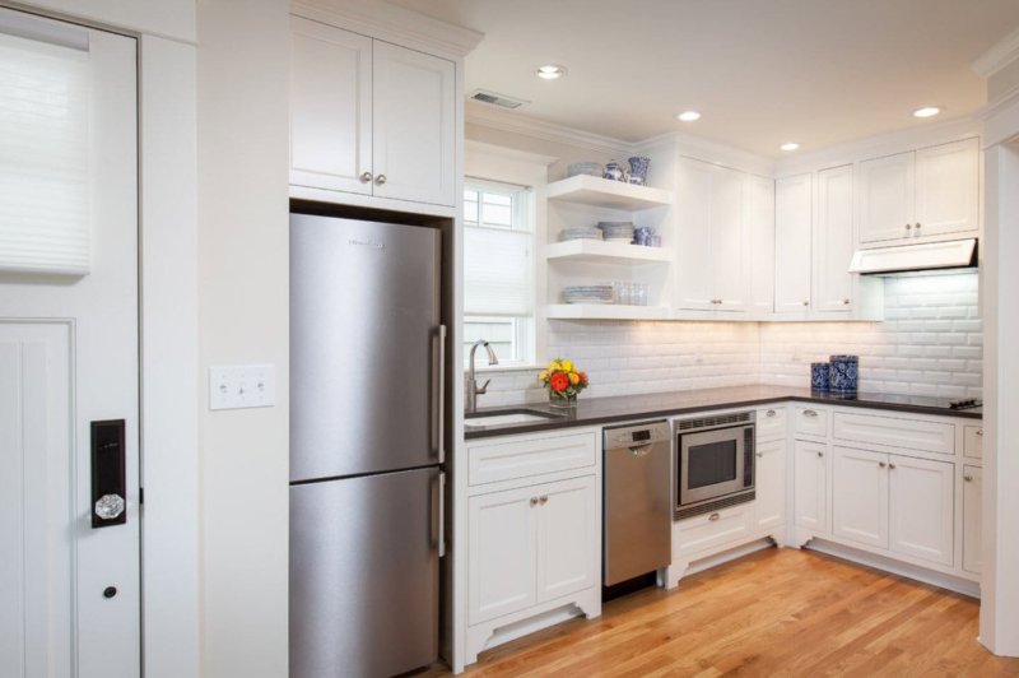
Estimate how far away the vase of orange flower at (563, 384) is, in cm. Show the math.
Edge pixels: (540, 372), (576, 401)
Real size: about 24.7 cm
Size in pixels = sqrt((576 - 540)^2 + (401 - 372)^2) = 46 px
Focal length: about 610 px
Depth = focal length * real size / size in pixels = 610 * 24.7 / 46 = 327.5 cm
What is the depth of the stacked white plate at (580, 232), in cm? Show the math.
Edge pixels: (558, 234), (602, 232)
Real size: about 26.5 cm
Size in pixels = sqrt((602 - 558)^2 + (234 - 232)^2) = 44 px
Depth = focal length * real size / size in pixels = 610 * 26.5 / 44 = 367.4 cm
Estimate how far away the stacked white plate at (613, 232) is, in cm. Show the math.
Edge pixels: (597, 226), (634, 230)
Real size: about 23.2 cm
Size in pixels = sqrt((634 - 597)^2 + (230 - 226)^2) = 37 px
Depth = focal length * real size / size in pixels = 610 * 23.2 / 37 = 382.5 cm
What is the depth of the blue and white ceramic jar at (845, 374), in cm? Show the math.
Edge pixels: (843, 354), (843, 393)
Real size: about 26.6 cm
Size in pixels = 393 - 354 = 39 px
Depth = focal length * real size / size in pixels = 610 * 26.6 / 39 = 416.1 cm
